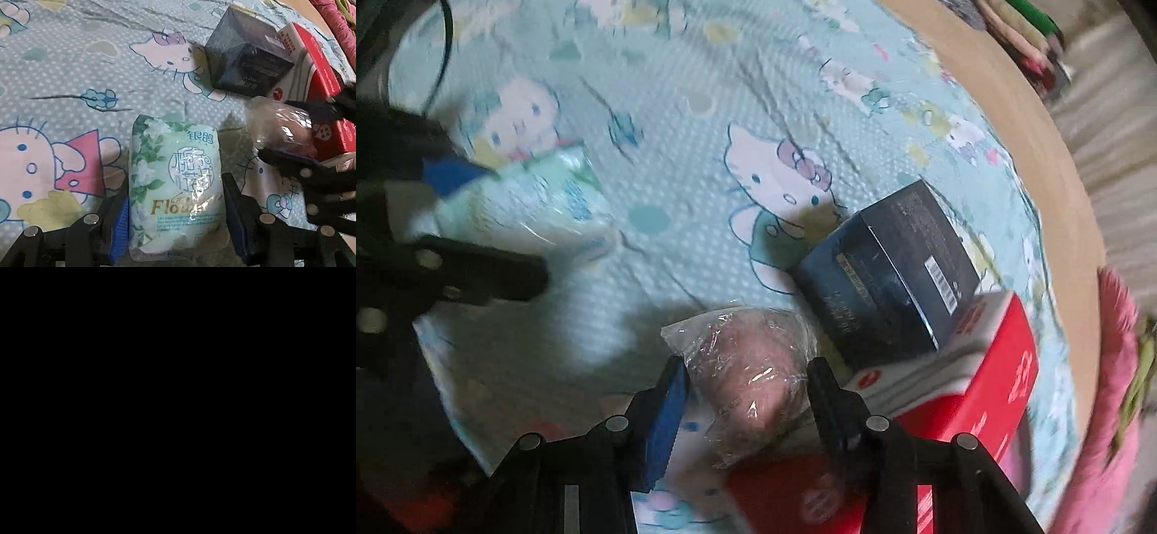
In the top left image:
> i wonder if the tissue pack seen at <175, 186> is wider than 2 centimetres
Yes
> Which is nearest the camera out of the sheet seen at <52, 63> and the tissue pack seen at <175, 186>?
The tissue pack
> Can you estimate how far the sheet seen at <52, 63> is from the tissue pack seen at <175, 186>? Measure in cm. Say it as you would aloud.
Fourteen centimetres
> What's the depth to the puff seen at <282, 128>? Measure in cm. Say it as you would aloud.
Sixteen centimetres
